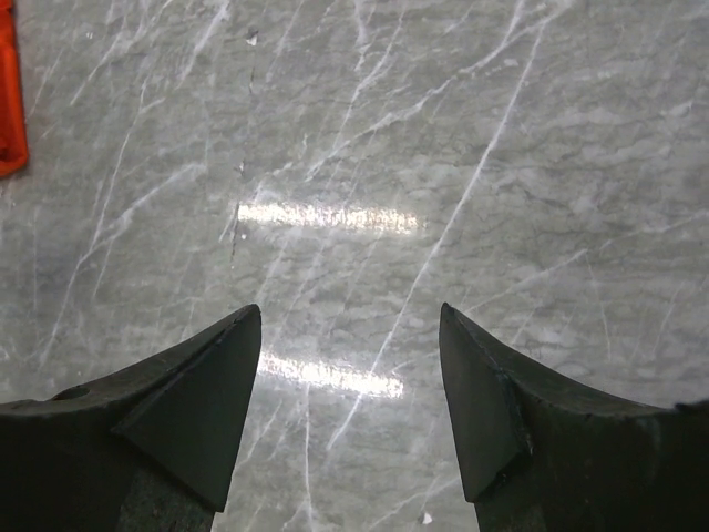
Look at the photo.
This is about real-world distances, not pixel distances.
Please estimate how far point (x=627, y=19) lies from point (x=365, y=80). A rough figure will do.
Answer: 17 cm
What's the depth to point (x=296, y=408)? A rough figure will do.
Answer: 33 cm
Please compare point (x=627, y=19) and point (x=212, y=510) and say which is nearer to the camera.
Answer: point (x=212, y=510)
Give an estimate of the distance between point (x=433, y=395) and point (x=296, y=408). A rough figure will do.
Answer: 10 cm
